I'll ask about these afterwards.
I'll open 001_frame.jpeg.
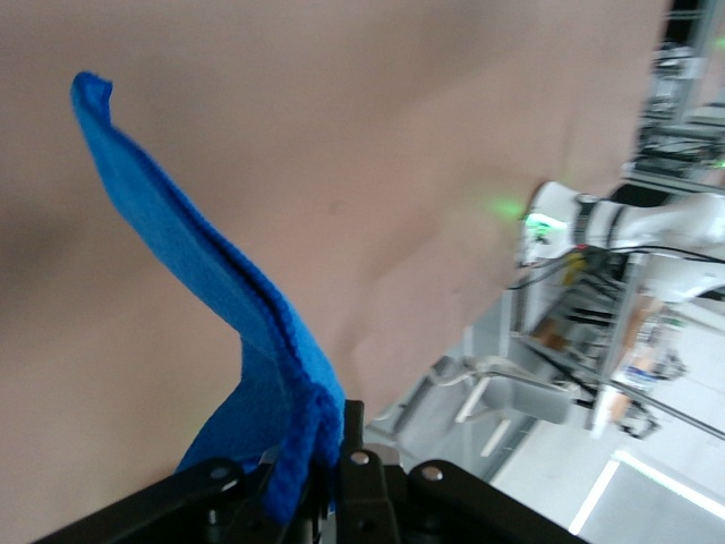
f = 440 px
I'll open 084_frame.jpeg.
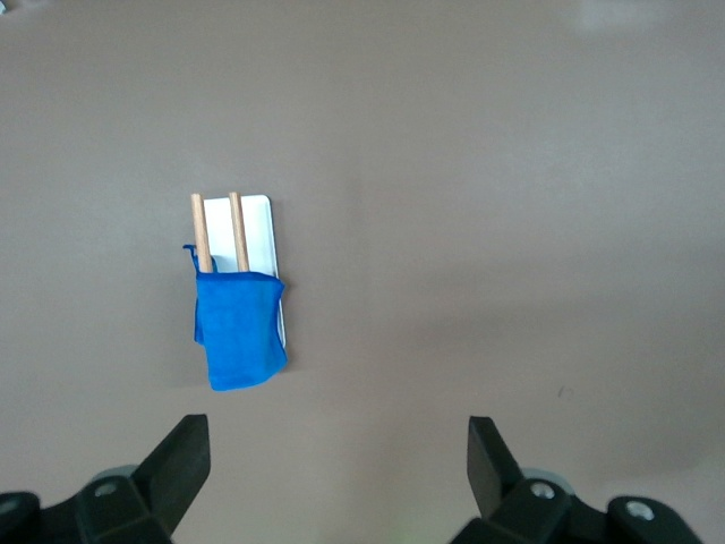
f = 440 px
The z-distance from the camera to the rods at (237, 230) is 0.590 metres.
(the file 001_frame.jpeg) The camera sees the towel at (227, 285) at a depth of 0.152 metres.
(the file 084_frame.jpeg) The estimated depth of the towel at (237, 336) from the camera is 0.576 metres.
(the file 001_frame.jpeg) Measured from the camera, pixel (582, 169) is 1.288 metres away.
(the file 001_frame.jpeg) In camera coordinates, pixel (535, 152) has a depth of 1.039 metres.
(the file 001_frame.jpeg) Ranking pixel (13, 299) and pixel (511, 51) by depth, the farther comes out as pixel (511, 51).
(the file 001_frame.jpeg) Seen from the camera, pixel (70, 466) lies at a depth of 0.498 metres.
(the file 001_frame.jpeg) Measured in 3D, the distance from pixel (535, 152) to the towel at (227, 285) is 1.038 metres.
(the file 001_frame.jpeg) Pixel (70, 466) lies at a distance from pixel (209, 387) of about 0.172 metres.
